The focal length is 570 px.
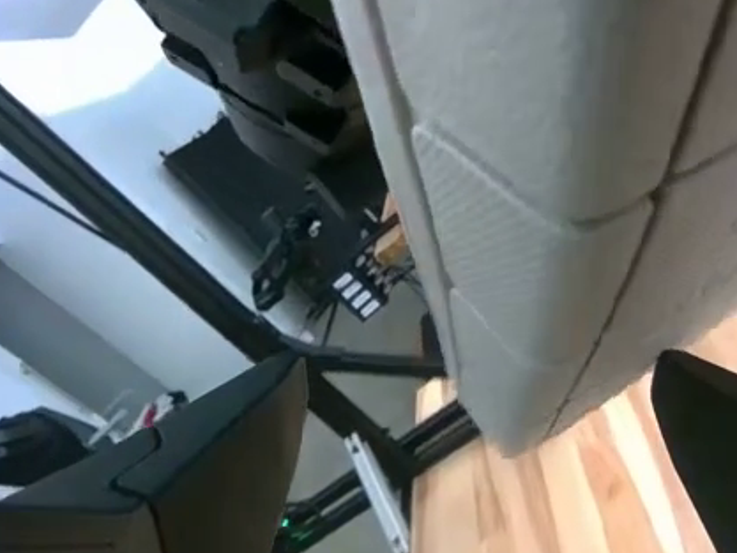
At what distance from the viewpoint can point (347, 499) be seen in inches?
32.82

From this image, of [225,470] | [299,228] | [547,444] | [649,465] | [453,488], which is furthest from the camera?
[299,228]

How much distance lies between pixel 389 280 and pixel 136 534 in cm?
186.7

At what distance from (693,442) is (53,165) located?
0.651m

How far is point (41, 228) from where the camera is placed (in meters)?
3.961

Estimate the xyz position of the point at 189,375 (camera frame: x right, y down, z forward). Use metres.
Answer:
(-1.293, 0.729, 4.421)

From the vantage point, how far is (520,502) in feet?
1.931

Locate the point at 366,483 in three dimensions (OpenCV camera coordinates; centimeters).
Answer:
(0.0, 25.8, 72.2)

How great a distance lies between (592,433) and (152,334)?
13.394ft

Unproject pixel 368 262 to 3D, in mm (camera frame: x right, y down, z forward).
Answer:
(6, -46, 1901)

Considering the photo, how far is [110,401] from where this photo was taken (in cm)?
407.2

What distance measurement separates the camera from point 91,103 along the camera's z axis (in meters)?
3.680

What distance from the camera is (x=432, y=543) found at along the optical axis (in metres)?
0.648

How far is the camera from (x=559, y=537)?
1.699 ft

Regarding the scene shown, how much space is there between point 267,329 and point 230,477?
62.6cm

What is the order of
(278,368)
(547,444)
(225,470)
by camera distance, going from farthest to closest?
(547,444) > (278,368) > (225,470)

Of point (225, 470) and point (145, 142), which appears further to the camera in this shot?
point (145, 142)

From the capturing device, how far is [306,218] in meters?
2.128

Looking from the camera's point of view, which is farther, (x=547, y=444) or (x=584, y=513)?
(x=547, y=444)

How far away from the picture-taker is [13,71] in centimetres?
358.3

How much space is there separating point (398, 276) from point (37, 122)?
1361 mm

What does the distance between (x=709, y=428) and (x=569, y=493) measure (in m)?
0.521
